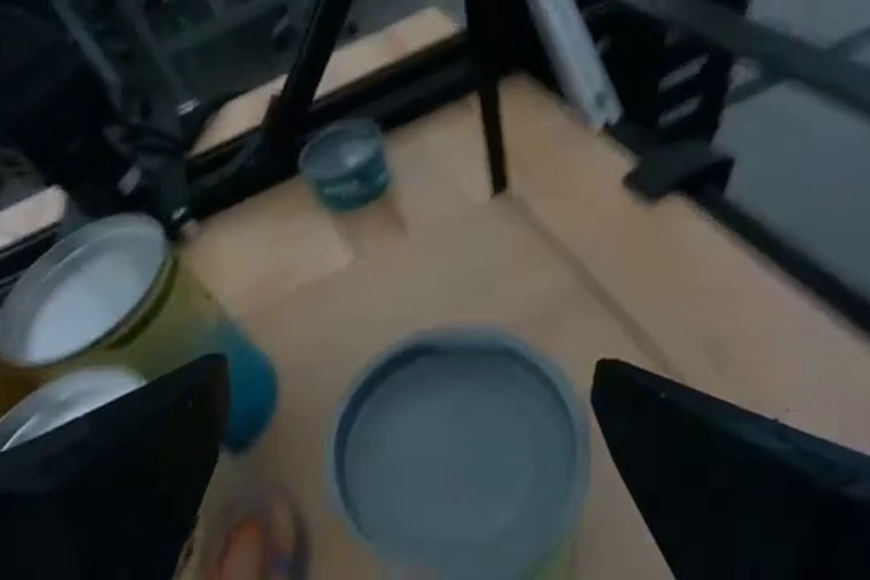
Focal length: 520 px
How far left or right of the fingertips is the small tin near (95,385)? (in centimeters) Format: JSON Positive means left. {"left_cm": 9.2}
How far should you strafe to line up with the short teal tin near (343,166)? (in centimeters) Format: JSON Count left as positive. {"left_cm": 3.5}
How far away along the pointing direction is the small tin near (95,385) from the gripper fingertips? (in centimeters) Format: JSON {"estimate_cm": 3.6}
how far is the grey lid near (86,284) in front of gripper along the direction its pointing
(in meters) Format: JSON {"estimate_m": 0.080}
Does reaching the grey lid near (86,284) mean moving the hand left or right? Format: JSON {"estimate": "left"}
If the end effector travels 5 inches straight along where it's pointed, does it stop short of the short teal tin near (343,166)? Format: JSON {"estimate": true}
